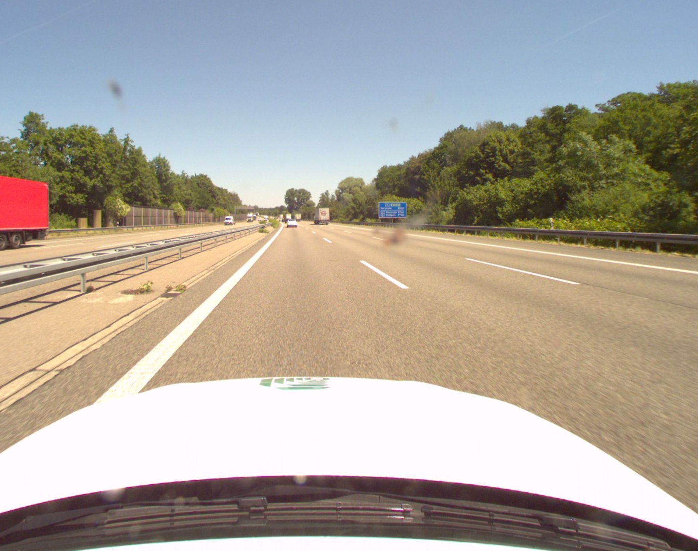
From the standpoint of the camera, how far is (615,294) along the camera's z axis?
883cm

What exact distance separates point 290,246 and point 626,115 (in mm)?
40652

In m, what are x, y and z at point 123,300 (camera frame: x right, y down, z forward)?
(-4.39, 0.49, 7.90)

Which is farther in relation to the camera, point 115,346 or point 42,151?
point 42,151

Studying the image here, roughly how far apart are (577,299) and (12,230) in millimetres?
26359

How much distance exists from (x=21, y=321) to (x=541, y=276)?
10871 millimetres

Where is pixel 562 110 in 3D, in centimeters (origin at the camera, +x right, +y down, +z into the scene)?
(2602, -2044, 5535)

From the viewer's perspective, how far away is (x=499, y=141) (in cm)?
7486

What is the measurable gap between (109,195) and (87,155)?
664cm

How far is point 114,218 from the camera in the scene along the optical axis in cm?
5325

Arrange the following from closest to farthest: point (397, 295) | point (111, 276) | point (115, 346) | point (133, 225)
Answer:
point (115, 346)
point (397, 295)
point (111, 276)
point (133, 225)

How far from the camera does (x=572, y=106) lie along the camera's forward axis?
184ft

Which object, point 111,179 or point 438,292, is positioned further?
point 111,179

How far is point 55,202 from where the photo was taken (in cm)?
2548

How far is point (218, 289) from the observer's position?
9164mm

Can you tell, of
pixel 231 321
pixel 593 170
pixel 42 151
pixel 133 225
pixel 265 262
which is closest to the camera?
pixel 231 321

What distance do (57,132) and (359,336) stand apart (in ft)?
188

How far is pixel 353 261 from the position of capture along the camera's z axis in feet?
49.7

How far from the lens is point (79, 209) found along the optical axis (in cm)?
5152

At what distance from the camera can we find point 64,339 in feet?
17.2

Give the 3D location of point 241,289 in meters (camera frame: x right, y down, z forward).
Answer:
(-2.37, 0.30, 9.20)

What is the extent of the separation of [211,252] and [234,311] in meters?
13.2

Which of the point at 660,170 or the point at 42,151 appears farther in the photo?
the point at 42,151
